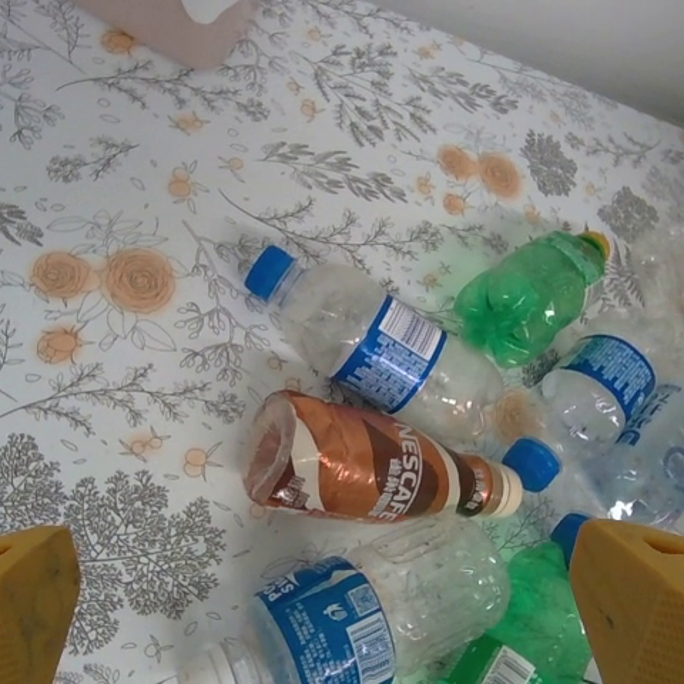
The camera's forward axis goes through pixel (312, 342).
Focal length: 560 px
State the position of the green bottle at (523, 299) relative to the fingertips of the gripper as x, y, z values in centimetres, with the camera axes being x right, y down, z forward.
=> [12.2, -6.0, 23.6]
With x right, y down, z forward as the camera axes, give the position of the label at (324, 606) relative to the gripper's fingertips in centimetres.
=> [0.3, 8.1, 15.2]
